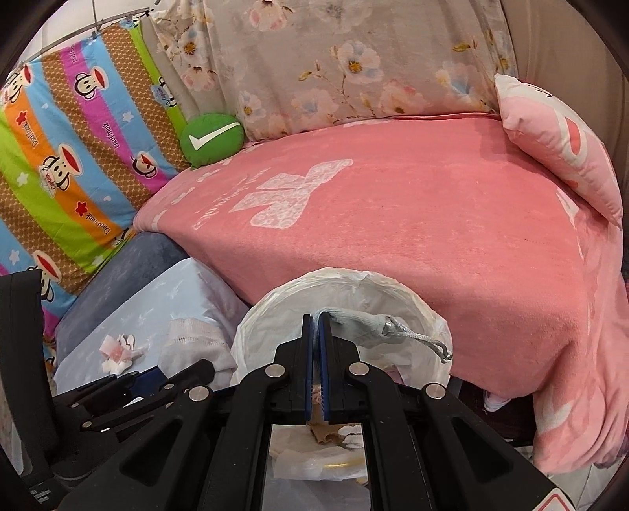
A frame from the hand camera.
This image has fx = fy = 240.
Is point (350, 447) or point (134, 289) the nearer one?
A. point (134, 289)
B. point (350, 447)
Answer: B. point (350, 447)
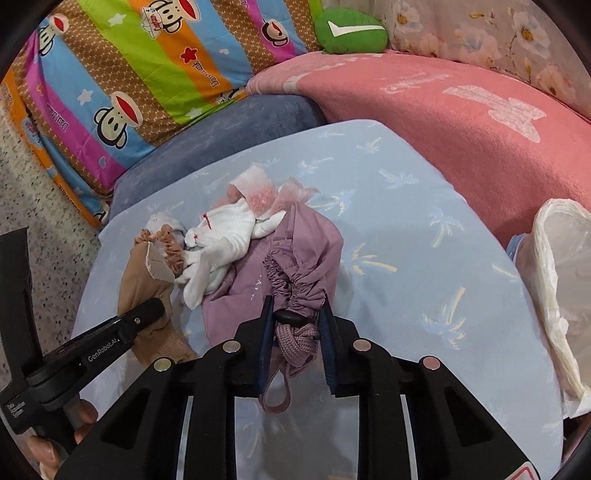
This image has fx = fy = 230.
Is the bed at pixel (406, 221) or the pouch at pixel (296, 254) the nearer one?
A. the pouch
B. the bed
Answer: A. the pouch
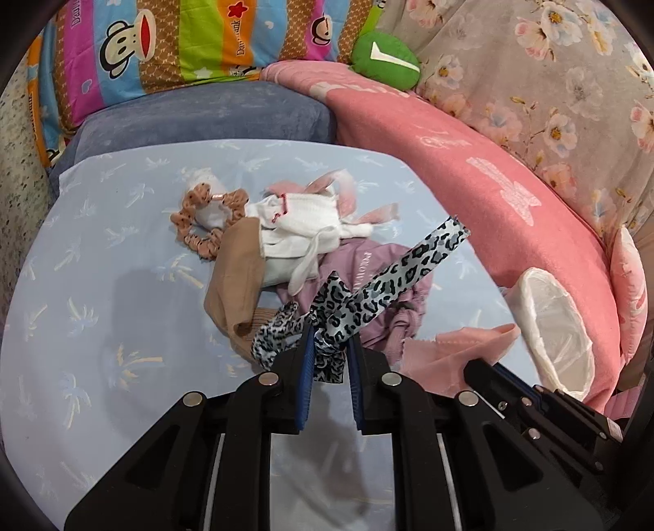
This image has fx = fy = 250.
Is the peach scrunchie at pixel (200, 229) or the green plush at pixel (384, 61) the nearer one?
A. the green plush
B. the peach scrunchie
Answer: B. the peach scrunchie
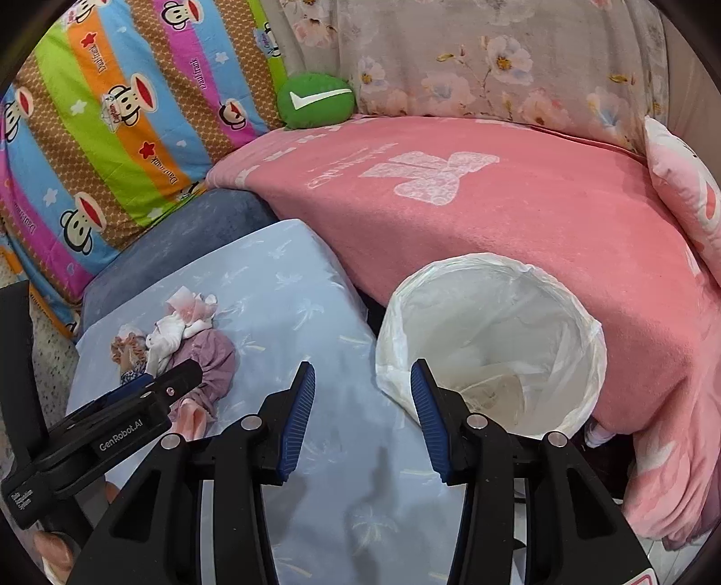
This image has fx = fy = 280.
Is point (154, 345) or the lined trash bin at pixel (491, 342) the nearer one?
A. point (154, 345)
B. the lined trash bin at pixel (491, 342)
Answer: A. point (154, 345)
